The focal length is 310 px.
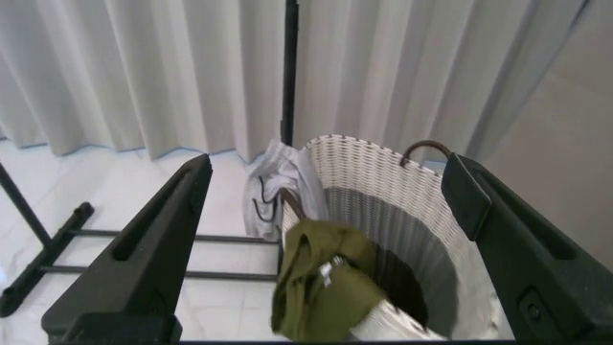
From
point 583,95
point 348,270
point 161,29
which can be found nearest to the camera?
point 348,270

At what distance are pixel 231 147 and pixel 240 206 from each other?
385 mm

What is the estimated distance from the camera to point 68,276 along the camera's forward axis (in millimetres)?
888

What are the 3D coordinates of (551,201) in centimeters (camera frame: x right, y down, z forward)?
(80.6, 9.4, 99.3)

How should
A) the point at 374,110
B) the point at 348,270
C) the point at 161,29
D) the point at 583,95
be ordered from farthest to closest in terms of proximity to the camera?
1. the point at 374,110
2. the point at 161,29
3. the point at 583,95
4. the point at 348,270

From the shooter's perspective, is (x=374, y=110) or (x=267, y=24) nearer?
(x=267, y=24)

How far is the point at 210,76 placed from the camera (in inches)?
48.65

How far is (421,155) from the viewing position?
1428 mm

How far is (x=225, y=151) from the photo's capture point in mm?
1454

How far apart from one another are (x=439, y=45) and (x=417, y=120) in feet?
1.030

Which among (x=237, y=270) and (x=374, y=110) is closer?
(x=237, y=270)

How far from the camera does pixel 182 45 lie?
1.167 m

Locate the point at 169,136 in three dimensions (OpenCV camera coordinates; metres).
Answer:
(-0.606, -0.164, 1.392)

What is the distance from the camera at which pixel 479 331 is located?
424mm

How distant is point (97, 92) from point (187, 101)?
0.354m

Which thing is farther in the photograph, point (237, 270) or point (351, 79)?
point (351, 79)

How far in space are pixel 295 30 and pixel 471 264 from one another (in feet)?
1.736

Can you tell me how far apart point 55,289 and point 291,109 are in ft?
2.735

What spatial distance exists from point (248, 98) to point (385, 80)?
550 millimetres

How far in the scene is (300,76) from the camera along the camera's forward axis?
47.32 inches

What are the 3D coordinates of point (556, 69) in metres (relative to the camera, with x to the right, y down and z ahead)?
(0.858, -0.351, 1.037)

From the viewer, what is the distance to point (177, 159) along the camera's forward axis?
53.98 inches

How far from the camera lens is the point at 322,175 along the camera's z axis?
0.811 meters
